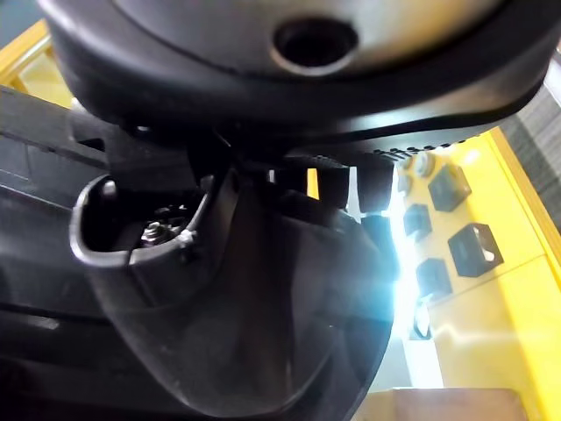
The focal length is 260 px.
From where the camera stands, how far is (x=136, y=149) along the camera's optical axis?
2.40 inches

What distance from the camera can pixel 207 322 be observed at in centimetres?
6.7

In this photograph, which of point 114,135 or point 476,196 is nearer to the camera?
point 114,135

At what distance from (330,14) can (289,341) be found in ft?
0.29

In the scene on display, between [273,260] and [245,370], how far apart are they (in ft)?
0.11

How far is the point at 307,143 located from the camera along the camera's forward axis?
63 millimetres

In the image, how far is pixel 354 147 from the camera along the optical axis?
0.218 ft

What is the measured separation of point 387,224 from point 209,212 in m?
0.09

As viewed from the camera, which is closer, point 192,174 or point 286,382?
point 192,174

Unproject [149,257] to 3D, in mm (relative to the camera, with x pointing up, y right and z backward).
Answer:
(-8, -27, -53)

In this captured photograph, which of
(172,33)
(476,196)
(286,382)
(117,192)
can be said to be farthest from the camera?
(476,196)

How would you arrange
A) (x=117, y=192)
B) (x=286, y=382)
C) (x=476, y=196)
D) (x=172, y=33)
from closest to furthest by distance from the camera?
(x=172, y=33), (x=117, y=192), (x=286, y=382), (x=476, y=196)

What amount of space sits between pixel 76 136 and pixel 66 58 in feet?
0.15

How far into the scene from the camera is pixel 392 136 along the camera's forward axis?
5.9 cm

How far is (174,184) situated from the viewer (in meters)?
0.06

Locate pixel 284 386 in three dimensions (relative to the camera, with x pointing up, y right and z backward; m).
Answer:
(-0.058, 0.000, -0.090)

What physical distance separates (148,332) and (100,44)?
5.8 cm

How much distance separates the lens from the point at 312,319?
0.09 m

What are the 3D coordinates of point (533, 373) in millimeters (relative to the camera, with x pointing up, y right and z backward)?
(-294, 467, -486)

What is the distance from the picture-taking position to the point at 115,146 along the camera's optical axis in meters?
0.06

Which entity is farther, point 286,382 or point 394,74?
point 286,382

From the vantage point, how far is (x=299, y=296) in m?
0.09
